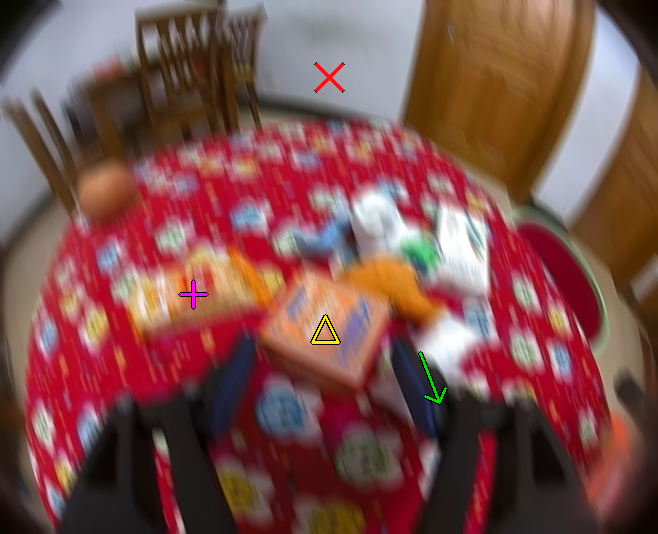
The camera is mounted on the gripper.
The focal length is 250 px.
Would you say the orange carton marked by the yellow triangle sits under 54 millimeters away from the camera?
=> no
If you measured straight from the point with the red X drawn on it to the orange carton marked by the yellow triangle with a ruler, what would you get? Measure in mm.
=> 1882 millimeters
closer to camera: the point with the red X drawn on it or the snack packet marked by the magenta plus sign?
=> the snack packet marked by the magenta plus sign
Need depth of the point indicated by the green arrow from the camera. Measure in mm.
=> 68 millimeters
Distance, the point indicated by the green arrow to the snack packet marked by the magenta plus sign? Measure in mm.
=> 141 millimeters
